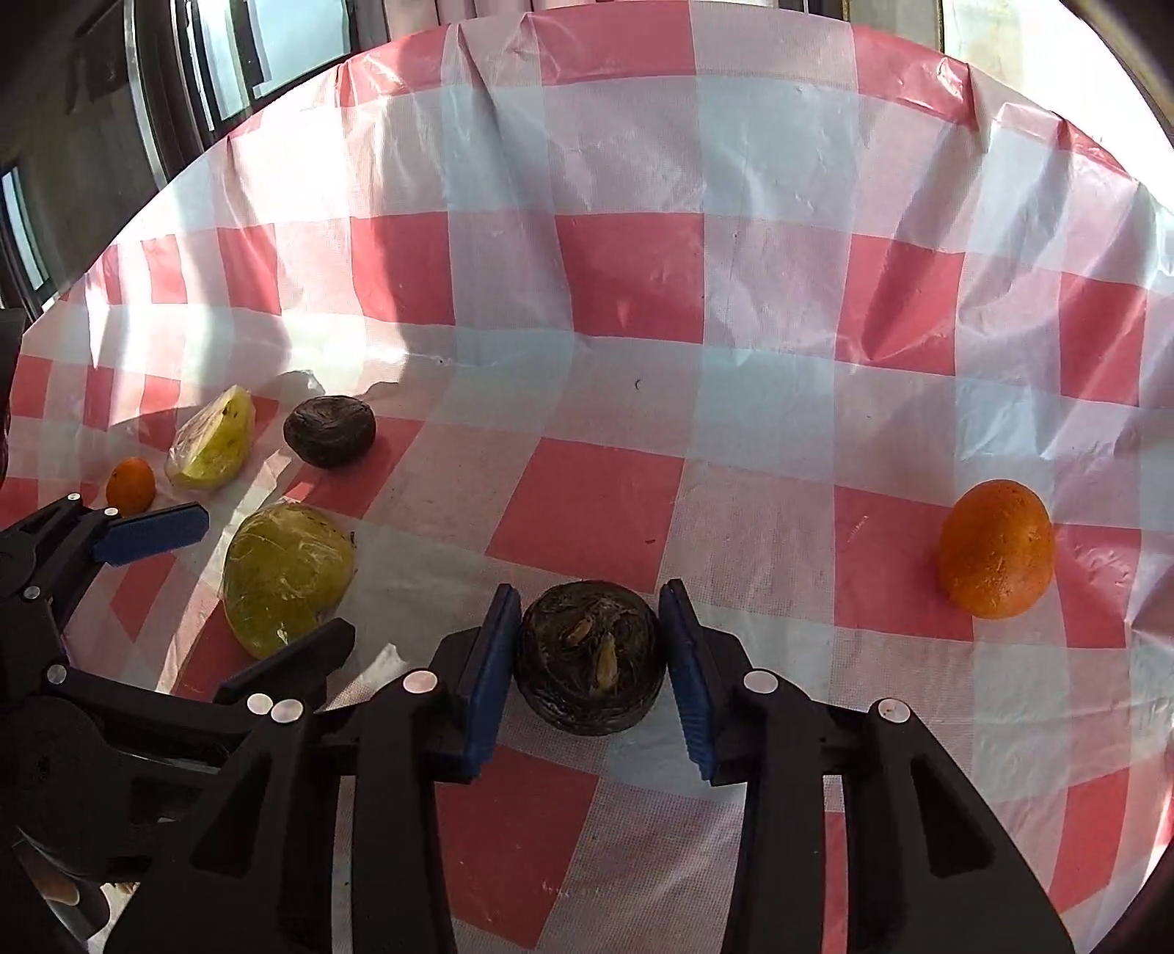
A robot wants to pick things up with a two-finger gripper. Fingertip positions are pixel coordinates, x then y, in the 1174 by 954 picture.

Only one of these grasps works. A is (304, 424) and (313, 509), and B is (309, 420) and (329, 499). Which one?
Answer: B

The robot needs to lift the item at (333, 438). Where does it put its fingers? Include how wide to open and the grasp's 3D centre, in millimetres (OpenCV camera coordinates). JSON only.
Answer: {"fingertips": [[287, 484], [393, 404]], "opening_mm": 62, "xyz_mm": [-113, -20, 182]}

